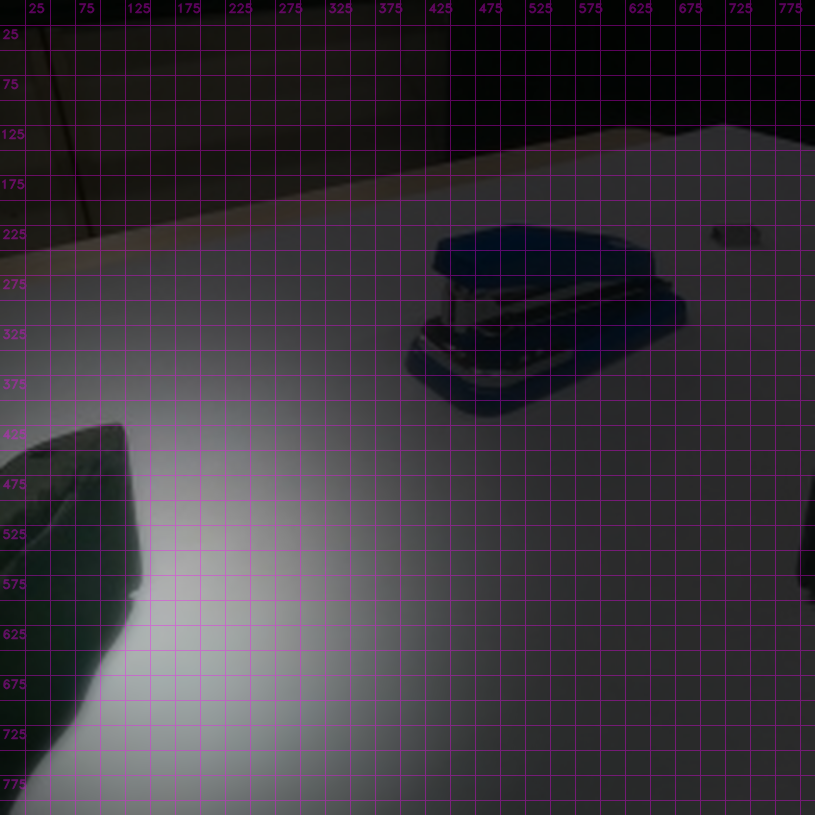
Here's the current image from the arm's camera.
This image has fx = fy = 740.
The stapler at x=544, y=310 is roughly 7cm across.
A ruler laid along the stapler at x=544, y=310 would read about 11cm.
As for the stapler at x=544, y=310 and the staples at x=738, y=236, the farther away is the staples.
